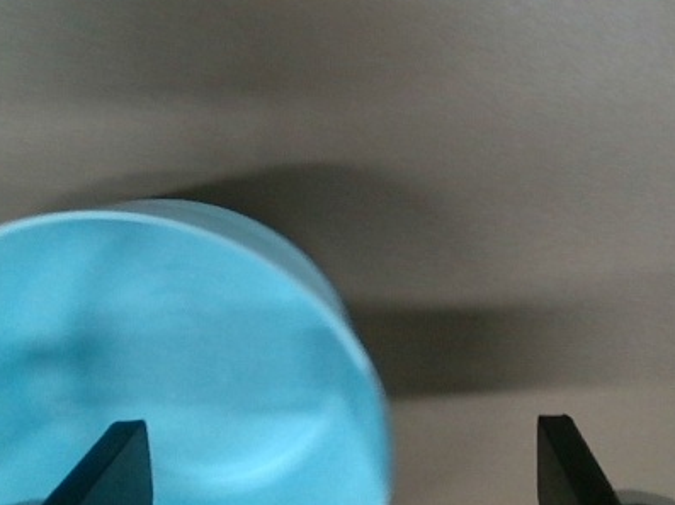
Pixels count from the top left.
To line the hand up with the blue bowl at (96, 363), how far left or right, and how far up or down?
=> Left by 0.077m; up by 0.005m
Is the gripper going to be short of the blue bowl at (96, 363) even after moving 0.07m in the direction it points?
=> No
